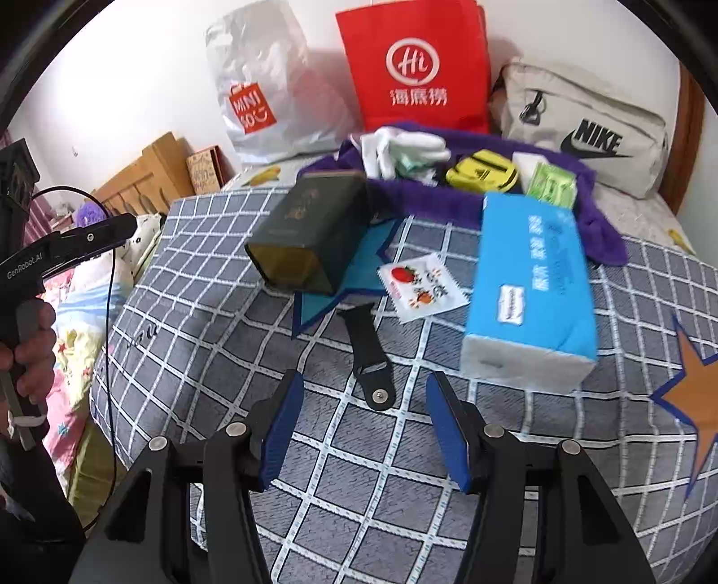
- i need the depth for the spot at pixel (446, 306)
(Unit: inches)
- I'd estimate 8.6 inches.
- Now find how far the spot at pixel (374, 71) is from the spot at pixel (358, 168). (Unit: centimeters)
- Approximately 20.5 centimeters.
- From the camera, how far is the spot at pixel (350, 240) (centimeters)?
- Roughly 25.6 centimeters.
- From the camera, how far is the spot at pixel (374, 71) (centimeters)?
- Around 33.7 centimeters.
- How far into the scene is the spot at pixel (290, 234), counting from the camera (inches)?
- I'd say 8.5 inches.
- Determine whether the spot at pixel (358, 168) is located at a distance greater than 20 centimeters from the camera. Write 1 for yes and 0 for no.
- 1
